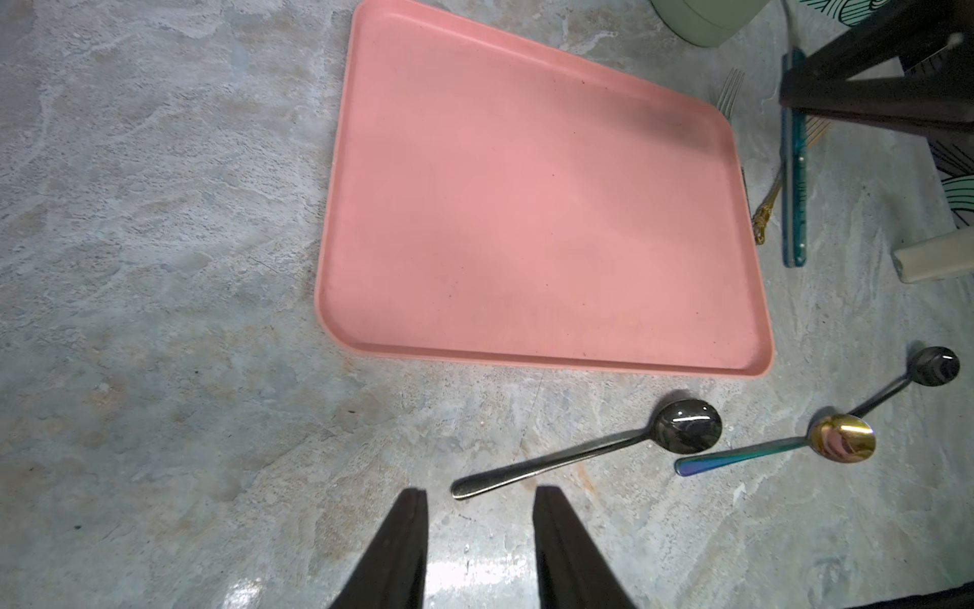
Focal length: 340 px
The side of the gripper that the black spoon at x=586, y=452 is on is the right.
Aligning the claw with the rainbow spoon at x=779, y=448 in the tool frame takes 0.254 metres right and 0.144 metres down.
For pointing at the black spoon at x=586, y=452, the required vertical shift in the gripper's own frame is down.
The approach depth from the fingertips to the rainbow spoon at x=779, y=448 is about 0.146 metres.
